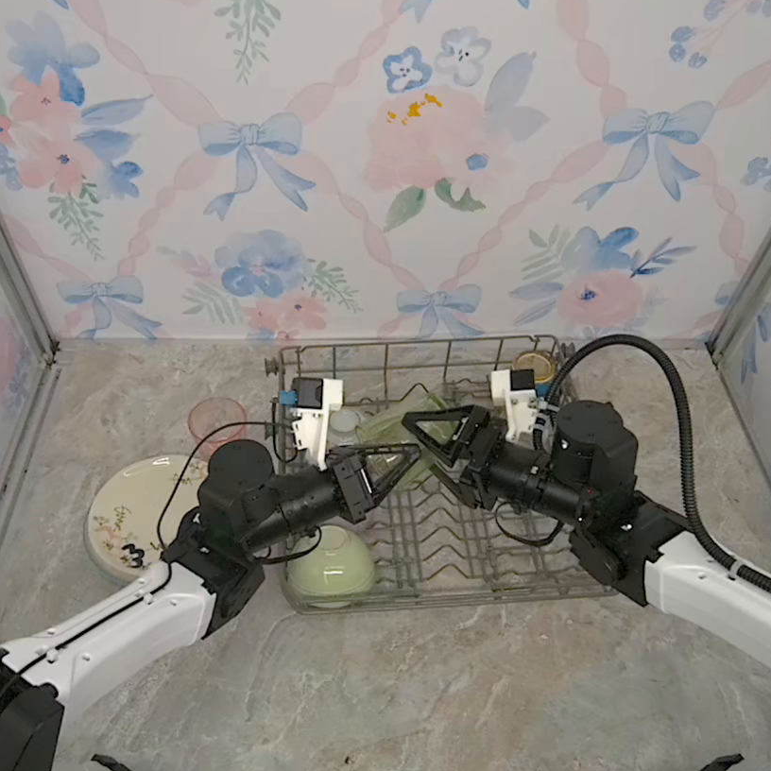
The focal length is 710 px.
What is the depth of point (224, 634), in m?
0.91
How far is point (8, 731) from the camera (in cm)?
42.4
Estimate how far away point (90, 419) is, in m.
1.13
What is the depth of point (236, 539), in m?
0.62
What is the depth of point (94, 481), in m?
1.05
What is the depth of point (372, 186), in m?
1.04
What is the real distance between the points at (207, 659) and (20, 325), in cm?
66.5
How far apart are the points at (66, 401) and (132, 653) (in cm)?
73.6
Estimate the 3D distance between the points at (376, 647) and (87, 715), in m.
0.36
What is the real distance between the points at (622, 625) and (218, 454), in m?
0.61
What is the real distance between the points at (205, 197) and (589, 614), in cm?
79.7
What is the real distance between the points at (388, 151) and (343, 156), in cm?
6.5
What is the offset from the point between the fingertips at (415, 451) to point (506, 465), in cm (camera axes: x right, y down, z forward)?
8.5, 1.2, -4.3
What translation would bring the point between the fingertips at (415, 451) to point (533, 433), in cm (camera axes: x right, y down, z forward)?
12.1, -1.9, -0.6
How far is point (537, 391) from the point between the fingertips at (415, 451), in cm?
14.1
